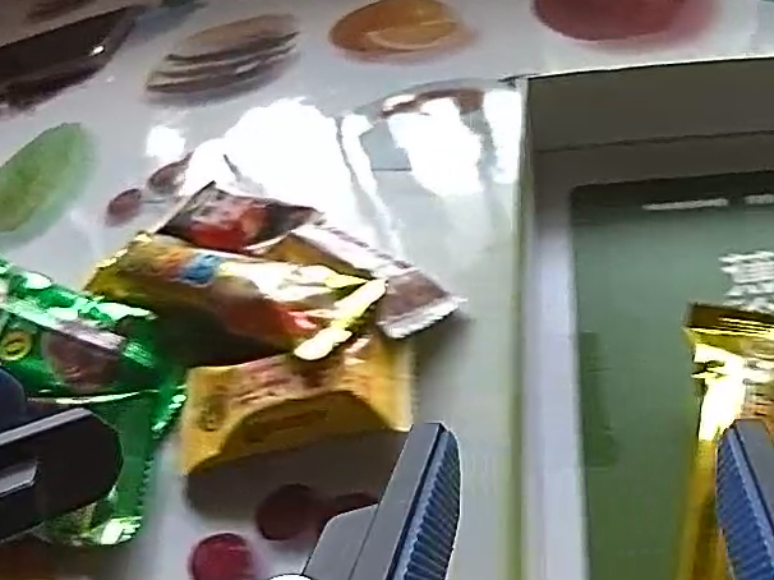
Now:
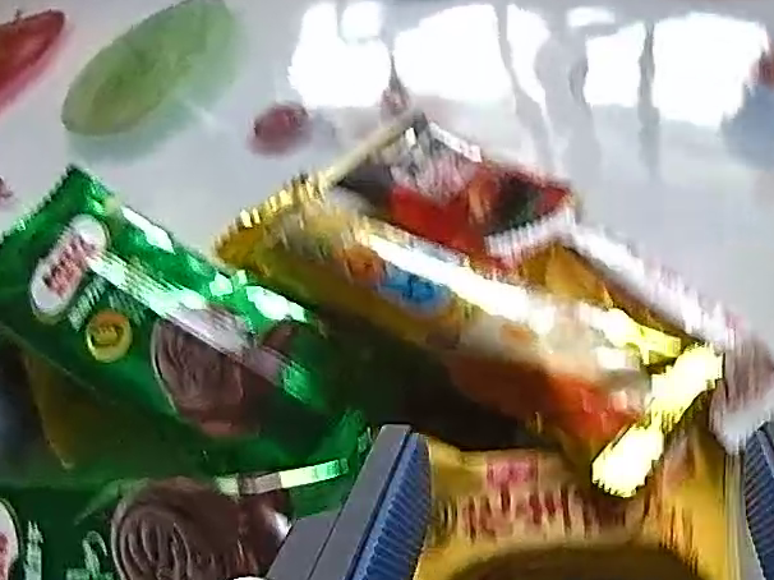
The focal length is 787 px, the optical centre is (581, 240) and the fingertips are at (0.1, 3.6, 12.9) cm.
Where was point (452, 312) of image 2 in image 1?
[218, 281]
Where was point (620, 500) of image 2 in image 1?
[316, 370]
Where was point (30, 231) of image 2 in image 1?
out of view
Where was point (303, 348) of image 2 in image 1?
[138, 330]
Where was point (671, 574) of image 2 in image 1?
[359, 415]
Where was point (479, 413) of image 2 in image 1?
[247, 347]
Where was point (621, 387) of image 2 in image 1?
[315, 307]
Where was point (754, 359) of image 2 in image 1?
[420, 286]
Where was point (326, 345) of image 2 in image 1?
[153, 325]
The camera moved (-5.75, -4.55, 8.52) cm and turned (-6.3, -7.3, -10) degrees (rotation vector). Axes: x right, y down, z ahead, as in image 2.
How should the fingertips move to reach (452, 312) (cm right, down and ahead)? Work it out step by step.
Same point in image 1: (218, 281)
Lens distortion: large, but it has little effect on this depth
Corrected for the turn = (218, 281) rotated by (6.3, 7.3, 10) degrees = (338, 142)
Parallax in y = 142 - 312 = -170 px
Pixels from centre = 142 - 240 = -98 px
Depth = (focal length * move down - pixels from centre * move ahead) / parallax = (787 * (-4.55) - (-98) * 8.52) / (-170) = (-3580.85 - (-834.96)) / (-170) = -2745.89 / (-170) = 16.2 cm
Right of the camera = (x - centre x) * depth / focal length = (452 - 581) * 16.2 / 787 = -2.7 cm
Down from the camera = (y - centre y) * depth / focal length = (312 - 240) * 16.2 / 787 = 1.5 cm
Offset = (right, down, depth) - fingertips = (-2.7, 1.5, 16.2) - (0.1, 3.6, 12.9) = (-2.8, -2.1, 3.3) cm
Between the fingers? no
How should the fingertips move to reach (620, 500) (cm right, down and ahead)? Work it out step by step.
Same point in image 1: (316, 370)
Lens distortion: small
Corrected for the turn = (316, 370) rotated by (6.3, 7.3, 10) degrees = (415, 243)
Parallax in y = 243 - 500 = -257 px
Pixels from centre = 243 - 240 = 3 px
Depth = (focal length * move down - pixels from centre * move ahead) / parallax = (787 * (-4.55) - 3 * 8.52) / (-257) = (-3580.85 - 25.56) / (-257) = -3606.41 / (-257) = 14.0 cm
Right of the camera: about 0.7 cm
Down from the camera: about 4.8 cm
Offset = (right, down, depth) - fingertips = (0.7, 4.8, 14.0) - (0.1, 3.6, 12.9) = (0.6, 1.2, 1.1) cm
Between the fingers? maybe
